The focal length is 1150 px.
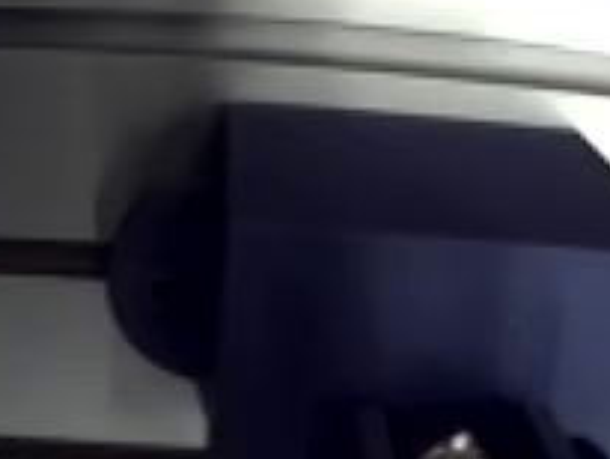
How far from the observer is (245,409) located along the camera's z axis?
17.9 cm

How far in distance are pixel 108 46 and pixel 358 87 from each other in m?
0.052

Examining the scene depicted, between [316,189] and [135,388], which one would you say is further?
[135,388]

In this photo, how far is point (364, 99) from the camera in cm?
23.4

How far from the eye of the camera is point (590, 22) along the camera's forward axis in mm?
230

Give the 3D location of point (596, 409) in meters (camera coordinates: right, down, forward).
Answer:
(0.048, 0.029, 0.183)

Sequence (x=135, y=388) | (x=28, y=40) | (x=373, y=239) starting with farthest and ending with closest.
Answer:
1. (x=135, y=388)
2. (x=28, y=40)
3. (x=373, y=239)

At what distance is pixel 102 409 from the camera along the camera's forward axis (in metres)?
0.256

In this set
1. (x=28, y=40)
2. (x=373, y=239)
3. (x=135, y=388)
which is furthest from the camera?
(x=135, y=388)

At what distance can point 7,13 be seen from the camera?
22.9 cm

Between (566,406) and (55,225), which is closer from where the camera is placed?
(566,406)

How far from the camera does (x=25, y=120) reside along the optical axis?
9.09 inches

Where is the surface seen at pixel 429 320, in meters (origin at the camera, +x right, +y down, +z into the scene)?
(0.019, 0.014, 0.176)

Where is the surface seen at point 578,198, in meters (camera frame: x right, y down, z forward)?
(0.048, -0.006, 0.197)

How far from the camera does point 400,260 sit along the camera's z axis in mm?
173

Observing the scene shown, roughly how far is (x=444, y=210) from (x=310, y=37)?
0.210 feet

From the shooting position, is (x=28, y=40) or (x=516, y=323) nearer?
(x=516, y=323)

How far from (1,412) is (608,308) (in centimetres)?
14.4

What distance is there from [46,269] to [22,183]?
0.022 metres

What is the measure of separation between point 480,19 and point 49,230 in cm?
10.0

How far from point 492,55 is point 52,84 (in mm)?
91

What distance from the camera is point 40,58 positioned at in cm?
22.6

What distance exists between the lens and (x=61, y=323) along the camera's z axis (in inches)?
9.76
